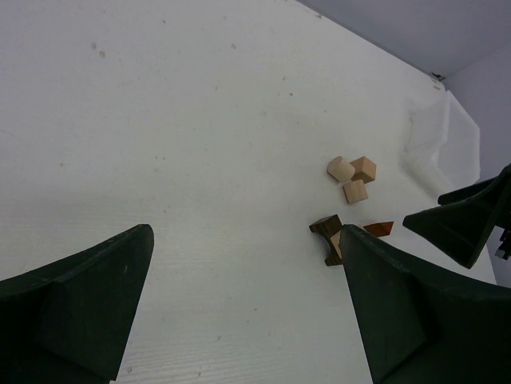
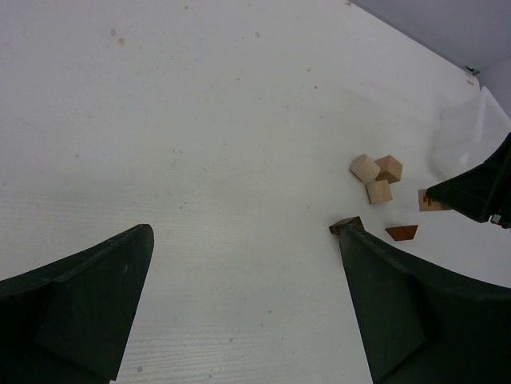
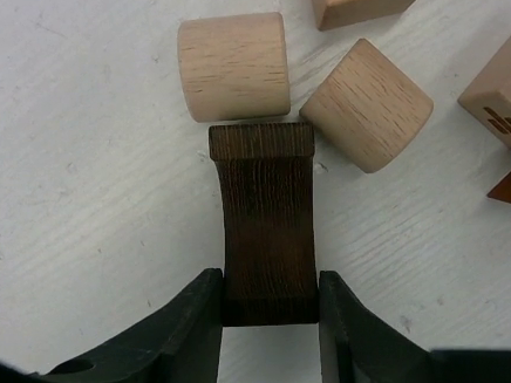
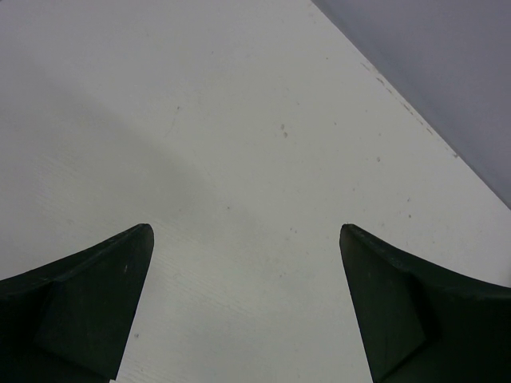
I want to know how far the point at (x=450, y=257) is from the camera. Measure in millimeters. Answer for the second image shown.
529
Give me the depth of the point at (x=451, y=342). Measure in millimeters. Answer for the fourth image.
59
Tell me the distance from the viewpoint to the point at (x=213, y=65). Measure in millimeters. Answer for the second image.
366
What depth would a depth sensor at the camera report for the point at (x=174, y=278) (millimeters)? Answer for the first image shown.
305
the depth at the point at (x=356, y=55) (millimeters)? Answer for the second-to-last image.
132
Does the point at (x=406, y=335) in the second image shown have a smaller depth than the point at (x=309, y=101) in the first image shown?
yes
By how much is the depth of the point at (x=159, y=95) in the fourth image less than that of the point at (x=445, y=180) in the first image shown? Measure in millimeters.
242
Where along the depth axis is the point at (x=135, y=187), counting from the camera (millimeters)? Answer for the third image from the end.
290
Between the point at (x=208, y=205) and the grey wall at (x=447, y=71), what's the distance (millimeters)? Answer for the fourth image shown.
471
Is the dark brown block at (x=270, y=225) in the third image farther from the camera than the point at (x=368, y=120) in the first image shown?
no
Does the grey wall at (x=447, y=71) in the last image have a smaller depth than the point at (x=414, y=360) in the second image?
no
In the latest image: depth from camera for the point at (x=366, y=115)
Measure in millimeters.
509
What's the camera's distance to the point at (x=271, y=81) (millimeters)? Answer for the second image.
407
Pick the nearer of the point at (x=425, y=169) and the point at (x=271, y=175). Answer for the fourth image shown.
point at (x=271, y=175)
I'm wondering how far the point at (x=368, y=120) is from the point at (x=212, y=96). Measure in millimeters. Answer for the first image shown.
311
